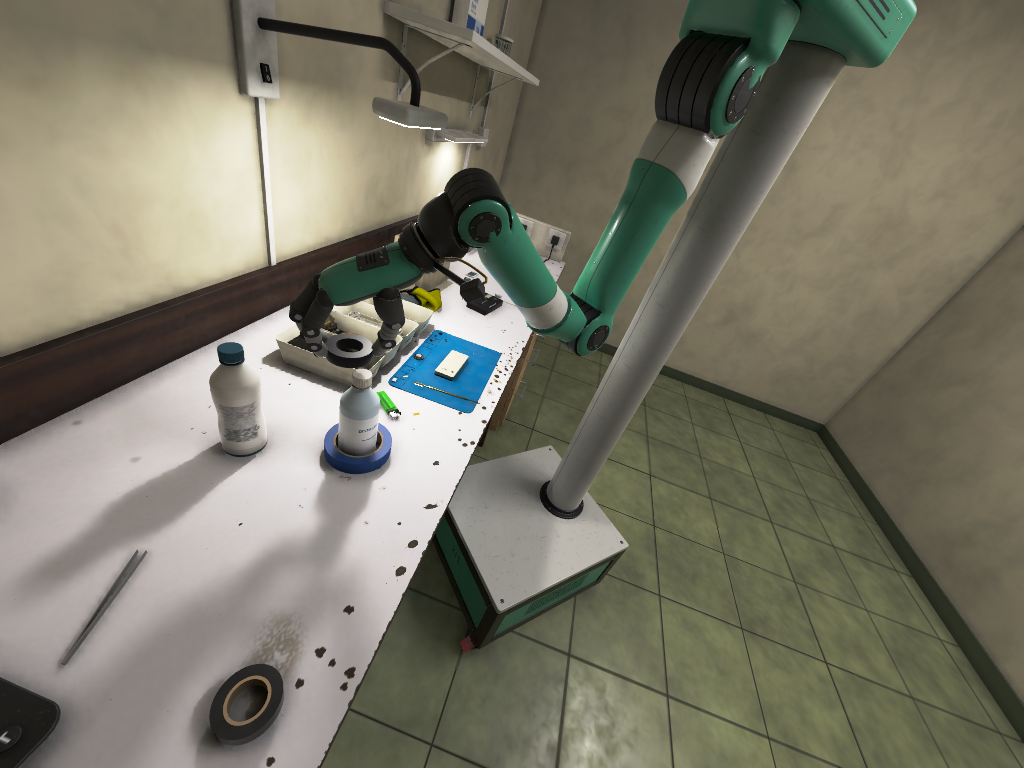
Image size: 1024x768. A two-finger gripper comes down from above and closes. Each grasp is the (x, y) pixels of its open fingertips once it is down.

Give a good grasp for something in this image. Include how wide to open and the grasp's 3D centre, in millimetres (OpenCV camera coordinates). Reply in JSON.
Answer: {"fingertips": [[199, 368], [263, 368]], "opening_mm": 75, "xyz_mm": [-397, -22, 552]}

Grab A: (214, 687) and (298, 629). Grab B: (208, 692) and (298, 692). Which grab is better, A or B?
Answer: B

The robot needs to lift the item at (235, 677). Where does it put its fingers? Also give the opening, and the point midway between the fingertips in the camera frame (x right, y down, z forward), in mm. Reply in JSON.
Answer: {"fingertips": [[199, 739], [293, 675]], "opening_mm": 83, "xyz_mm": [-270, 331, 401]}

